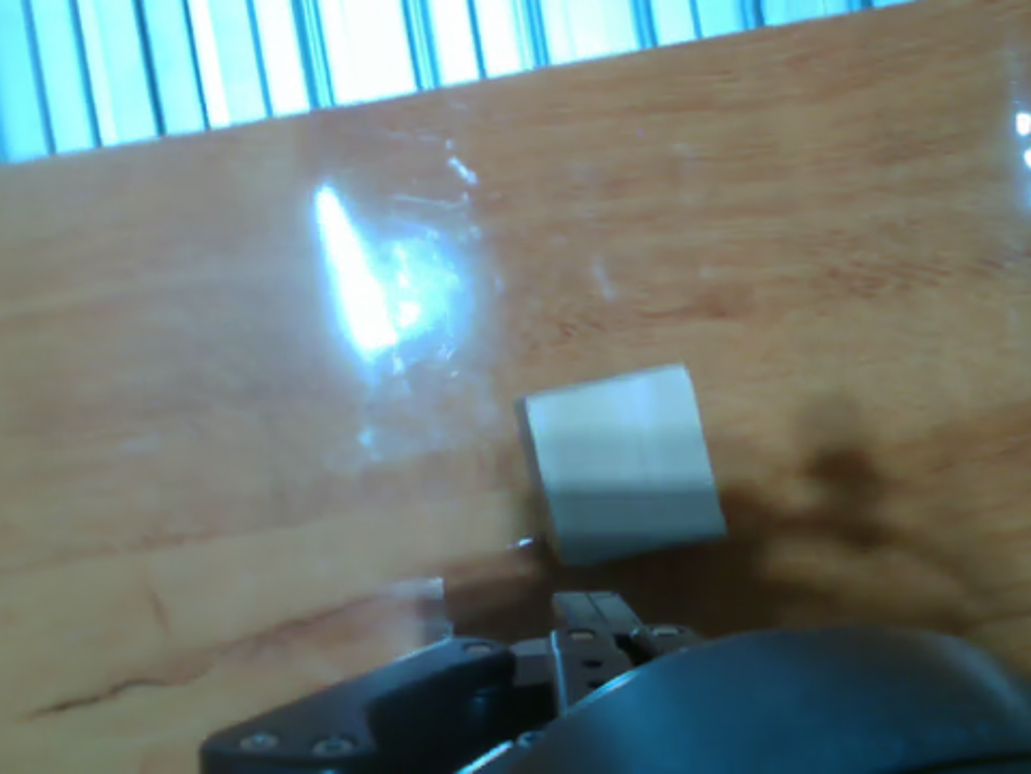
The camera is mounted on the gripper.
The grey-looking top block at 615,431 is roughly 60mm across.
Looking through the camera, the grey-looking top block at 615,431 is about 343mm away.
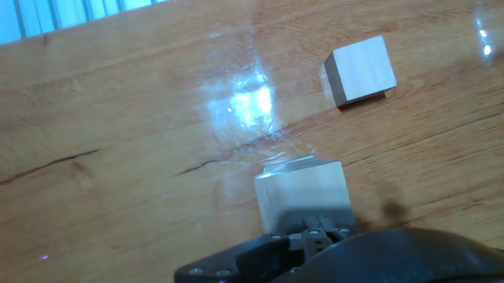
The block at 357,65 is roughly 76mm across.
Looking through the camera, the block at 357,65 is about 404mm away.
